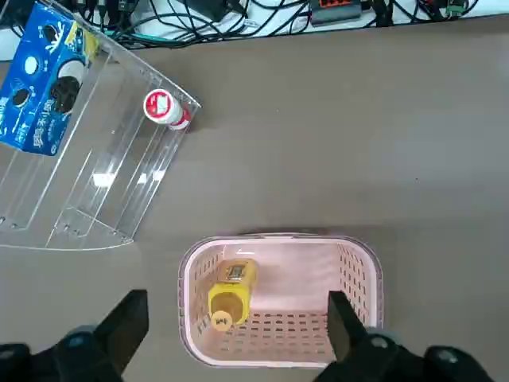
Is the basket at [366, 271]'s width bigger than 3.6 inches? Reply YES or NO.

YES.

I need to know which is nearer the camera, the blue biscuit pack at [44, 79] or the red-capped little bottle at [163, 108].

blue biscuit pack

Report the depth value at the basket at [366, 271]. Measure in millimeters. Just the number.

458

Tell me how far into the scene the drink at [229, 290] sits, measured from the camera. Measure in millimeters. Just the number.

453

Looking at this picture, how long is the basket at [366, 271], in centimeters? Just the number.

29.9

